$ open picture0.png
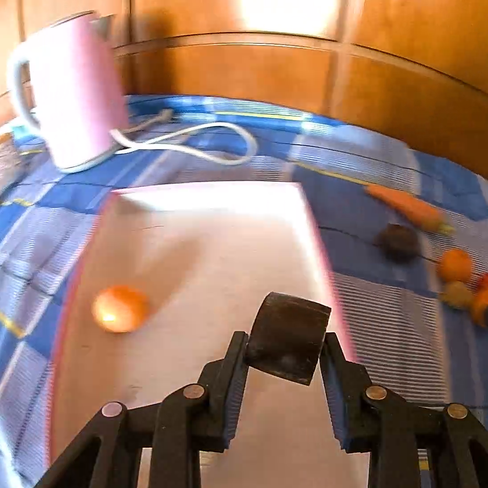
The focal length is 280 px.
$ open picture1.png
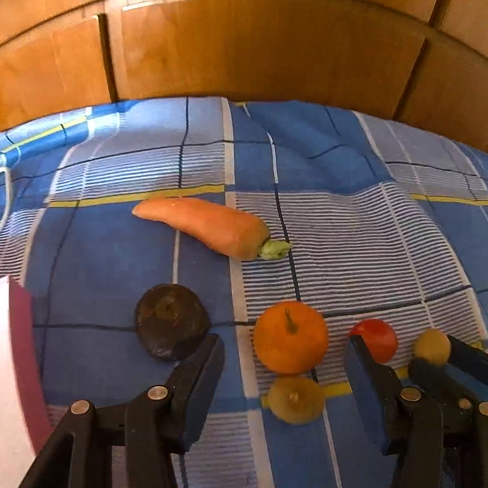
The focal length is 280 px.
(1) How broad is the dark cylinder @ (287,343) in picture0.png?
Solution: 28 mm wide.
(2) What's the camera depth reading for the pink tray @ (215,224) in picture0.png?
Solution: It's roughly 247 mm from the lens.
